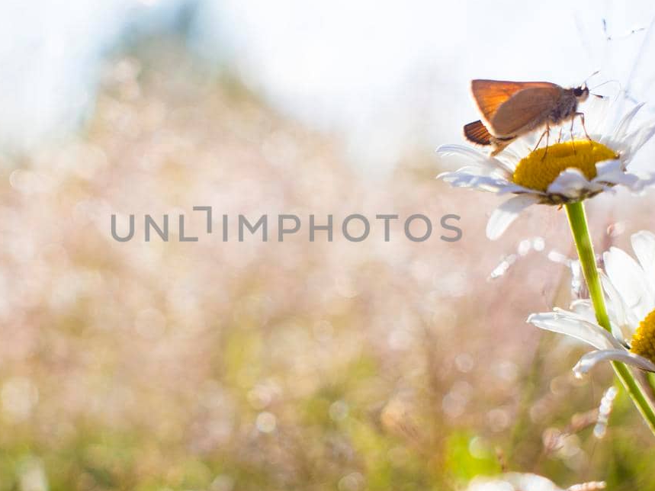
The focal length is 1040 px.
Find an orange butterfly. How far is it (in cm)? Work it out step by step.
Location: (519, 110)
Endpoints: (462, 127), (588, 94)
Span in the image = √((588 − 462)² + (127 − 94)²) = 130 px
True span ≈ 2.0 cm
Distance from the camera = focal length × true span / span in the image = 1040 × 2.0 / 130 = 16.0 cm
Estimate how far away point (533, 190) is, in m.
0.153
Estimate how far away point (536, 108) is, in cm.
16.1
